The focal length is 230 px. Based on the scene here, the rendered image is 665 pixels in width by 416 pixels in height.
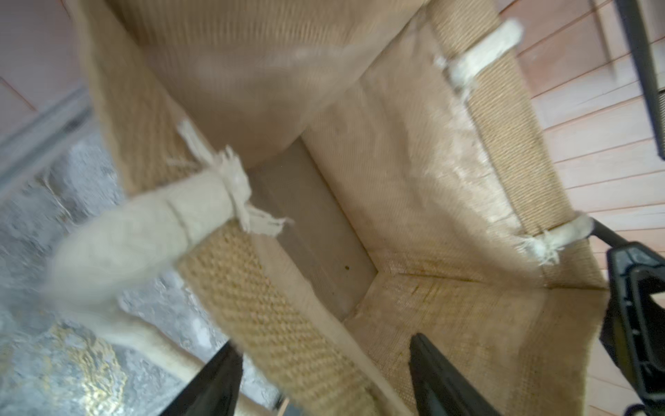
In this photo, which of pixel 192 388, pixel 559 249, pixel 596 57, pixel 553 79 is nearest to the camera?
pixel 192 388

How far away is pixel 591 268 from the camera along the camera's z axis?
16.7 centimetres

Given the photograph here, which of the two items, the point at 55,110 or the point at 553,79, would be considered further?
the point at 553,79

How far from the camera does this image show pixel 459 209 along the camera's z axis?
0.670 ft

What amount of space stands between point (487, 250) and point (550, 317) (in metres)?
0.06

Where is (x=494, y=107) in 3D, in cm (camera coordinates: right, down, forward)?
(11.0, -6.4, 15.2)

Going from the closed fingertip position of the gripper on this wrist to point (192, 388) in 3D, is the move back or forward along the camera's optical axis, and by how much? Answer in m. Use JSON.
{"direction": "back", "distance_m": 0.028}

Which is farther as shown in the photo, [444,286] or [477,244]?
[444,286]

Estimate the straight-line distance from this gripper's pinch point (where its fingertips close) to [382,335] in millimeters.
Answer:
193

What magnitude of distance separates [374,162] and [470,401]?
0.21 metres

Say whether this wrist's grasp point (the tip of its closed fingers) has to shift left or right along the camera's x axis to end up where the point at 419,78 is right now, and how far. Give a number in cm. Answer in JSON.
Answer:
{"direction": "right", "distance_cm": 6.4}

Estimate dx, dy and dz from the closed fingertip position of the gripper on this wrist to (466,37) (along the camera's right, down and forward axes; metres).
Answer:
(0.081, -0.146, 0.040)

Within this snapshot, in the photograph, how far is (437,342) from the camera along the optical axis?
21.5 cm

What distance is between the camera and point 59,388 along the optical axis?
0.623 feet

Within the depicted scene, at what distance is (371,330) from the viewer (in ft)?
0.90

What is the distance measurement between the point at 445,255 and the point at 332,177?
0.16m

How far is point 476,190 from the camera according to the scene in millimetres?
185

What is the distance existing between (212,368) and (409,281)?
0.880 feet

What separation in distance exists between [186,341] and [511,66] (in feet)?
1.11

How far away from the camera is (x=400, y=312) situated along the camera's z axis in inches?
10.54

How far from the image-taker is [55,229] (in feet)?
0.66

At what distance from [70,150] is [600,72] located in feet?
2.02

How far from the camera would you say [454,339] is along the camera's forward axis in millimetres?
207

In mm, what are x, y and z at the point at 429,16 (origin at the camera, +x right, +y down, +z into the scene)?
(61, -109, 138)

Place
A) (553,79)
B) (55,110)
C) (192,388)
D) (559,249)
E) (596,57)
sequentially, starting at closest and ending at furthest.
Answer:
(192,388)
(559,249)
(55,110)
(596,57)
(553,79)

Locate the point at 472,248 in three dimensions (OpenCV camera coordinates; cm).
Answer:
(13.8, 3.2, 22.0)
